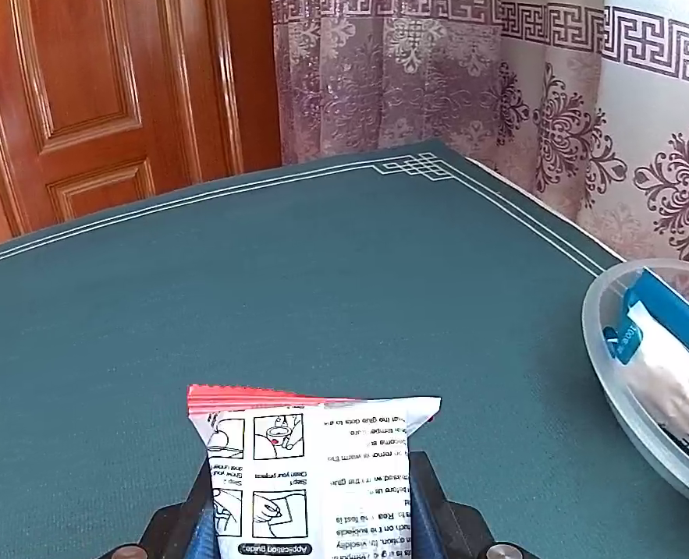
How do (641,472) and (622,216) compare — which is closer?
(641,472)

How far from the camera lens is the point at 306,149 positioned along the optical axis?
587 millimetres

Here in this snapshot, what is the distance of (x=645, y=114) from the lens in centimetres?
32.9

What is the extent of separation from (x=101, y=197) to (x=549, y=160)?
2.339 ft

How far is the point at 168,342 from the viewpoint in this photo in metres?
0.287

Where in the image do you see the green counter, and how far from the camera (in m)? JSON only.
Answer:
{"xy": [84, 338], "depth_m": 0.290}

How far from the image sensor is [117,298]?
0.327 metres

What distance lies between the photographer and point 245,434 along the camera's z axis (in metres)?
0.105

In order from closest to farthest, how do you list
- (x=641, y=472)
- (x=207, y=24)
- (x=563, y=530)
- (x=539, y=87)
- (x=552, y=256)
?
1. (x=563, y=530)
2. (x=641, y=472)
3. (x=552, y=256)
4. (x=539, y=87)
5. (x=207, y=24)

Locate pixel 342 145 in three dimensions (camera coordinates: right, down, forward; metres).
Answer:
(-0.002, -0.156, 0.544)

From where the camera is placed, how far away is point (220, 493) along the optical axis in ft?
0.310

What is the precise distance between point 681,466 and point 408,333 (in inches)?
7.02

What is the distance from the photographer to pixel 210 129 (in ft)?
2.680

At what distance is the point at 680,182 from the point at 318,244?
12.76 inches

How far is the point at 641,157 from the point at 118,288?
440mm

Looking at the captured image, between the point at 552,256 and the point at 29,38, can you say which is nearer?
the point at 552,256

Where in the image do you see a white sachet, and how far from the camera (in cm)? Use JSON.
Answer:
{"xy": [318, 510], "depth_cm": 9.4}

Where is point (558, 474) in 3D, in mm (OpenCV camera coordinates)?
(106, 92, 205)

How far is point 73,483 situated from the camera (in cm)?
19.8
